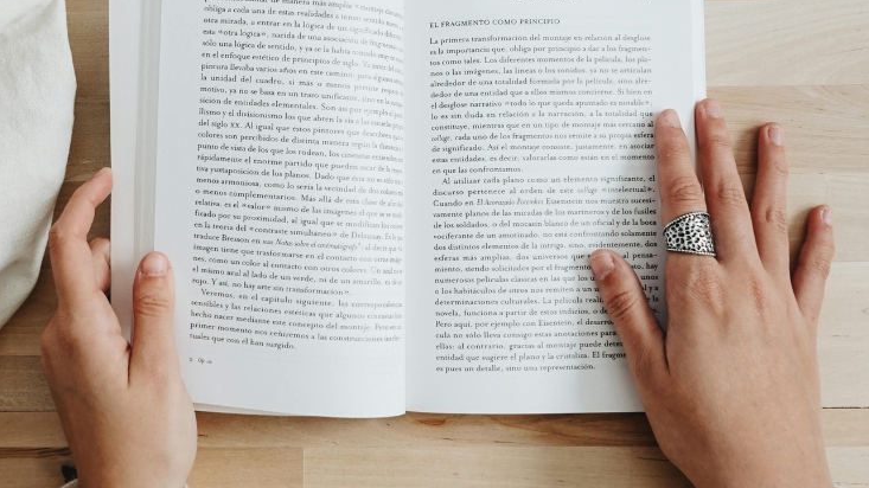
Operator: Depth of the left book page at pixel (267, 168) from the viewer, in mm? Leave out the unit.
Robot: 491
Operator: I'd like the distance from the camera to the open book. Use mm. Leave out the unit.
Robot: 499
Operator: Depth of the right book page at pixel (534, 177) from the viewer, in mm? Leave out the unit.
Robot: 500
